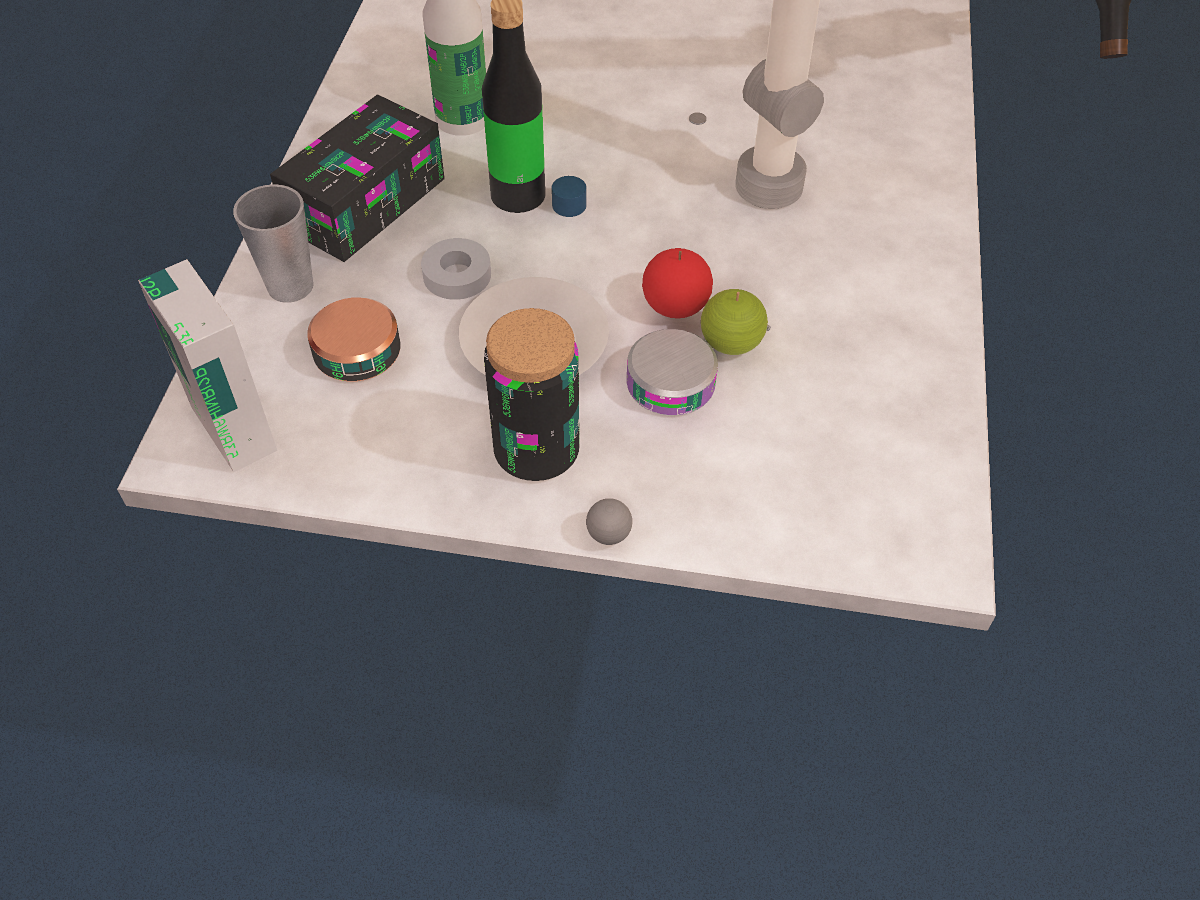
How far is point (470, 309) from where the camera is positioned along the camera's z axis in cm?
116.9

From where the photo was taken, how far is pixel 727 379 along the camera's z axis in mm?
1140

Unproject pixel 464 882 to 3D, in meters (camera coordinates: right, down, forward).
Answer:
(-0.170, 0.544, 1.492)

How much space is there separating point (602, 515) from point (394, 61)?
0.736 meters

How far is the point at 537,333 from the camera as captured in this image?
971mm

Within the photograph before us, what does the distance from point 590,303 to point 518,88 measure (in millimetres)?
221

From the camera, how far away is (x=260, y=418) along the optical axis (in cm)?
104.2

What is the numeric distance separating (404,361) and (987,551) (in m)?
0.566

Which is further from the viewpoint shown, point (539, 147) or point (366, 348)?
point (539, 147)

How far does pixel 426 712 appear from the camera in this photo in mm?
1631

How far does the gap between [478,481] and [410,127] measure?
0.419 metres

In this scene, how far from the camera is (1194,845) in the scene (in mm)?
1528

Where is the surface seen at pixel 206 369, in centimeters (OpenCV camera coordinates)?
(-32.0, -6.5, 96.5)

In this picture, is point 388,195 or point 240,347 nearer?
point 240,347

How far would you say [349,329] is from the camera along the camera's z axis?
1128 mm

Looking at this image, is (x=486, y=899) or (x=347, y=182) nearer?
(x=347, y=182)

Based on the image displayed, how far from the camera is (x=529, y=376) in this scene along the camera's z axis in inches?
37.40
